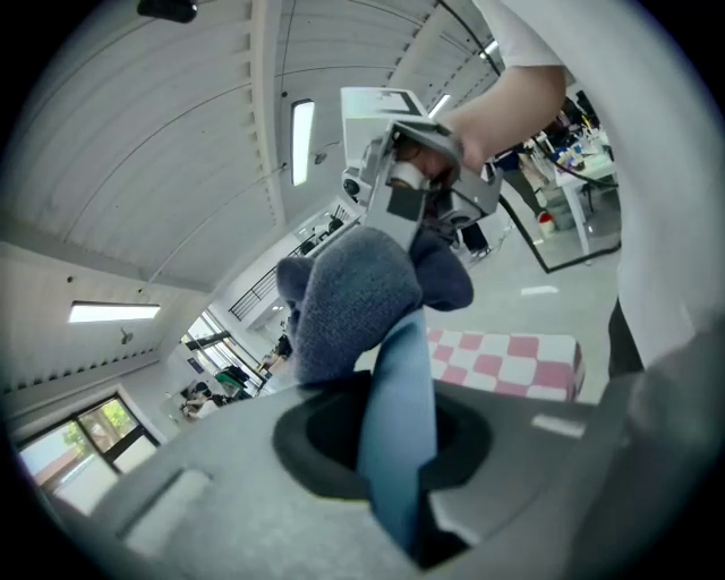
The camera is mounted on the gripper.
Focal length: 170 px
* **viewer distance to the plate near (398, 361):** 7 cm
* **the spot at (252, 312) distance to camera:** 469 cm
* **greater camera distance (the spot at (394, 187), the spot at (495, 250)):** the spot at (495, 250)
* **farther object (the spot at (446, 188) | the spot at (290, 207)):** the spot at (290, 207)
